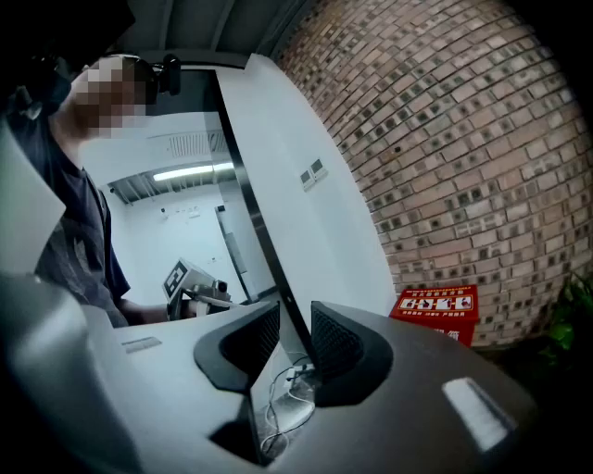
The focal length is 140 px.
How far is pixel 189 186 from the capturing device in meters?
2.76

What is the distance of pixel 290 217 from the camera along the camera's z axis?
64.8 centimetres

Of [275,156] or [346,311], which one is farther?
[275,156]

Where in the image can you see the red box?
[436,304]

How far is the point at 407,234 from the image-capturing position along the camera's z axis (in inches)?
22.17

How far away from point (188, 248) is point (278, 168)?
2954mm

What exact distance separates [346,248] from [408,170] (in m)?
0.46

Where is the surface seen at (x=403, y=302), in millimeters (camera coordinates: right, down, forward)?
(522, 327, 548)

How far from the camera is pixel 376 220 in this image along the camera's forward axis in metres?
0.67

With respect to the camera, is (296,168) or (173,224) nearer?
(296,168)

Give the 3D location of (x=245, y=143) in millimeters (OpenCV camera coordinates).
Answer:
(-258, -461, 613)

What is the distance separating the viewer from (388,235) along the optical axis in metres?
0.64

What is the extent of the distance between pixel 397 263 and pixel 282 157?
0.82 m

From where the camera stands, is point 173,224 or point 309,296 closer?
point 309,296

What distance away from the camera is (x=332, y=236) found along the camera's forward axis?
690 millimetres

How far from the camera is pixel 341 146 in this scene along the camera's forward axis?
2.280ft

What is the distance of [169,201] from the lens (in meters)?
2.52

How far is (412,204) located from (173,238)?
3.69m
